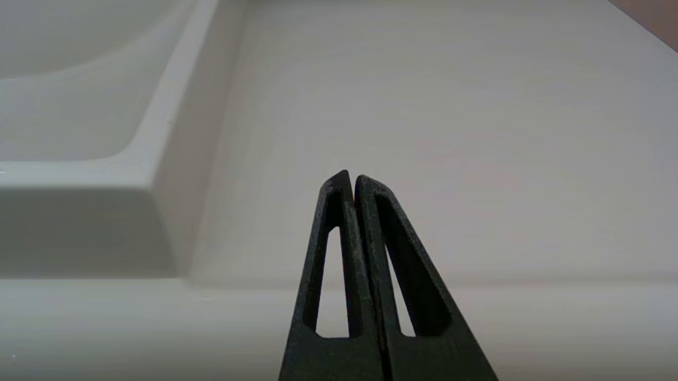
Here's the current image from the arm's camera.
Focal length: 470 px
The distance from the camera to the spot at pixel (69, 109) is 41 cm.
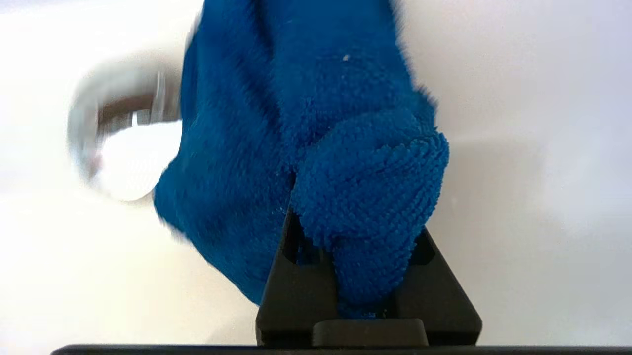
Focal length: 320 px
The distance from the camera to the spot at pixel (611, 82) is 15 cm.
